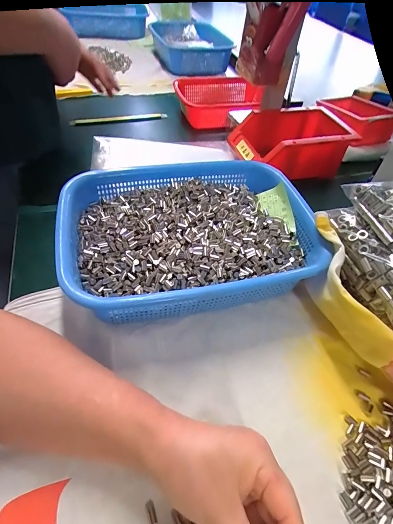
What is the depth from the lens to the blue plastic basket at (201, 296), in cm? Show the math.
Edge pixels: (55, 269), (330, 248)
Real span across the view: about 33.6 cm
Apparent span = sqrt((330 - 55)^2 + (269 - 248)^2) = 276 px
Focal length: about 300 px
Depth = focal length * real span / apparent span = 300 * 33.6 / 276 = 36.5 cm
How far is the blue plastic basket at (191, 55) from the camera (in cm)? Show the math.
Edge pixels: (153, 45), (234, 45)
Real span across the view: about 23.5 cm
Apparent span = 234 - 153 = 81 px
Depth = focal length * real span / apparent span = 300 * 23.5 / 81 = 87.0 cm
